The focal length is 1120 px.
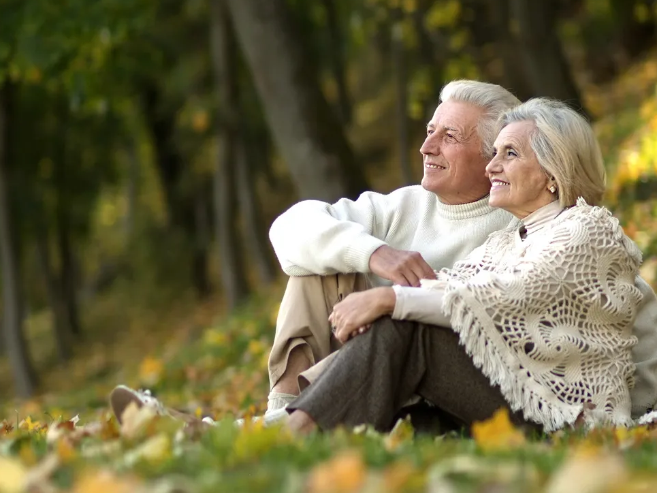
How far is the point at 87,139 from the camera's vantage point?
19617mm

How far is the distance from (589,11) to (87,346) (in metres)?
11.9

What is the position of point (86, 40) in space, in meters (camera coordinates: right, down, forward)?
(-2.52, -2.15, 11.80)

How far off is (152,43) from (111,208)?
58.7ft

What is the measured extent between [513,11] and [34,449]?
12.0 meters

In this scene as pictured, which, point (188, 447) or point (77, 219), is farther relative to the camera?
point (77, 219)

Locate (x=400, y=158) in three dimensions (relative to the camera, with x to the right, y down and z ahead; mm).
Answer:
(1044, -1275, 16176)

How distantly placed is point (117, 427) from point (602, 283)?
71.0 inches

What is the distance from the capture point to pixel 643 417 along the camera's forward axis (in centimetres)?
426

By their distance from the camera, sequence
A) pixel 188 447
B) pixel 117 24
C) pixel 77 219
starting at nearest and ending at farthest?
pixel 188 447 → pixel 117 24 → pixel 77 219

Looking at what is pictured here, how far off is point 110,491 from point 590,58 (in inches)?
795

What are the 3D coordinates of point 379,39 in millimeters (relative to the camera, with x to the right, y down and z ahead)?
(892, -3608, 19547)

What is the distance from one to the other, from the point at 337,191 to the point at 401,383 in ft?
17.9

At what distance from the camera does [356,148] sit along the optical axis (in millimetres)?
22013

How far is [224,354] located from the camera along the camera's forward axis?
11.6 meters

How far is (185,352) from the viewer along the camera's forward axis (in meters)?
13.1

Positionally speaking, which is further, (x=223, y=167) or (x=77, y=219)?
(x=77, y=219)

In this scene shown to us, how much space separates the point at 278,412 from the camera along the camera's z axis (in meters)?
4.12

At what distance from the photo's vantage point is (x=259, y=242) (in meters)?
16.1

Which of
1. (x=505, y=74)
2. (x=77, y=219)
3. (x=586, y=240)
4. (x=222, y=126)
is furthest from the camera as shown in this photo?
(x=77, y=219)

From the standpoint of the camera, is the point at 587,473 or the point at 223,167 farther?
the point at 223,167

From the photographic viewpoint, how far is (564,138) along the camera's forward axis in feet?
14.2

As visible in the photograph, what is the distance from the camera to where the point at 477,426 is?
324cm
